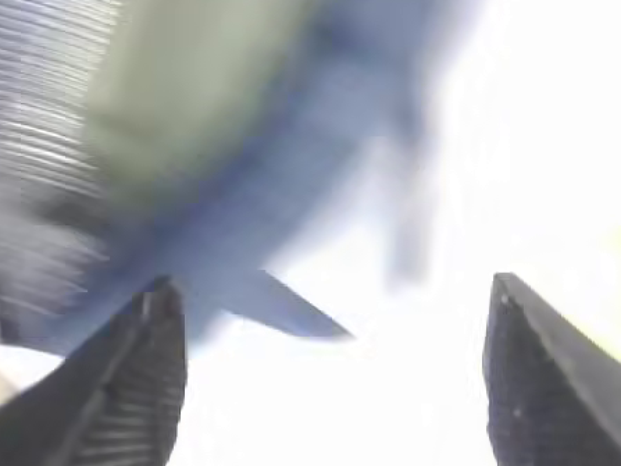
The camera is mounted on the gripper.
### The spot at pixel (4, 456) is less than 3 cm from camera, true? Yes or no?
no

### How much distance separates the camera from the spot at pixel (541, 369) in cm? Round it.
9 cm

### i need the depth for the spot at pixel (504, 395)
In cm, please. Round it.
11 cm

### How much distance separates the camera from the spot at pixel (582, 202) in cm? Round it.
23 cm

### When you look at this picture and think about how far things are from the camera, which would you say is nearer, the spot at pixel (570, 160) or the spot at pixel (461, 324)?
the spot at pixel (570, 160)

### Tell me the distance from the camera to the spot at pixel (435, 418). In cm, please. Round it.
28 cm

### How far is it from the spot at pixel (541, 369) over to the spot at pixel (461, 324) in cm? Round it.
18 cm

